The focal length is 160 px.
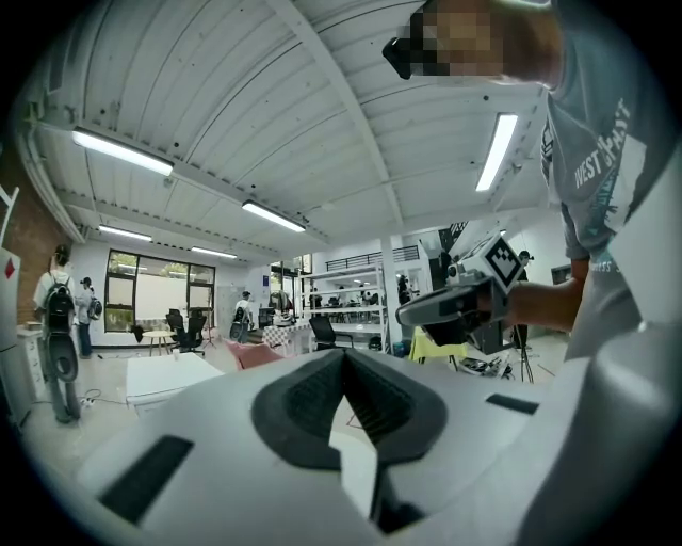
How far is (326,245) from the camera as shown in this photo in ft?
13.269

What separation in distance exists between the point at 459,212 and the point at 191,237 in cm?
544.0

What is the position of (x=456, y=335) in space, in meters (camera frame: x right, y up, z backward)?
(0.174, -0.094, -0.198)

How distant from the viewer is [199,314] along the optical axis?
272.1 centimetres

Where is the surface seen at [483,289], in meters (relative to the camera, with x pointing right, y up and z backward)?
(0.176, -0.021, -0.158)

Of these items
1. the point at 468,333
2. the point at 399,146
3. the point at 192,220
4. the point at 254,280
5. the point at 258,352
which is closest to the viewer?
the point at 468,333

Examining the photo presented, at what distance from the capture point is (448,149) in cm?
139.9

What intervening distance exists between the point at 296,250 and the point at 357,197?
2520 mm

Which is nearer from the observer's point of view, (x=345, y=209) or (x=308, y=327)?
(x=345, y=209)

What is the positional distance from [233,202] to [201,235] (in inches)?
71.87

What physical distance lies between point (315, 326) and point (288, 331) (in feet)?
2.086

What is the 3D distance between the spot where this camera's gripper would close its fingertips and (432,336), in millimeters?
168

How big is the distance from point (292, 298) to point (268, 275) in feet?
3.887

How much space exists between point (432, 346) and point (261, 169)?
9.933ft

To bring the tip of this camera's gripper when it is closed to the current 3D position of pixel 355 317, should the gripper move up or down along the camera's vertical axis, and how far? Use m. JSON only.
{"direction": "down", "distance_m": 1.008}

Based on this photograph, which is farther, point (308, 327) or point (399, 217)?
point (308, 327)

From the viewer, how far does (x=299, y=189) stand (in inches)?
83.29

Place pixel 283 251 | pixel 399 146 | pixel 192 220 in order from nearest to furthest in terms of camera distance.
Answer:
1. pixel 399 146
2. pixel 192 220
3. pixel 283 251

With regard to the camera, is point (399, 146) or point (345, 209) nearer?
point (399, 146)

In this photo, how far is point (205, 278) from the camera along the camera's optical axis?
4.249 m

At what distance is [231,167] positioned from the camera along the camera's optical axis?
150.3 cm

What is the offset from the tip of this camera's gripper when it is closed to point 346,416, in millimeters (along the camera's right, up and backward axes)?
(74, -1402, -1192)

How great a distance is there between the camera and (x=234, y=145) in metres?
1.228

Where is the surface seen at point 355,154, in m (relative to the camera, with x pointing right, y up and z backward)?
(0.188, 1.339, -1.582)

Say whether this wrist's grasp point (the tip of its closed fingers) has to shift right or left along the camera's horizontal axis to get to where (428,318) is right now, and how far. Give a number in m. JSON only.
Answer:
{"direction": "right", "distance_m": 0.102}

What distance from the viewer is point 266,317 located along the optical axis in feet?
17.170

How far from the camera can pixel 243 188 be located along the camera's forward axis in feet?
6.199
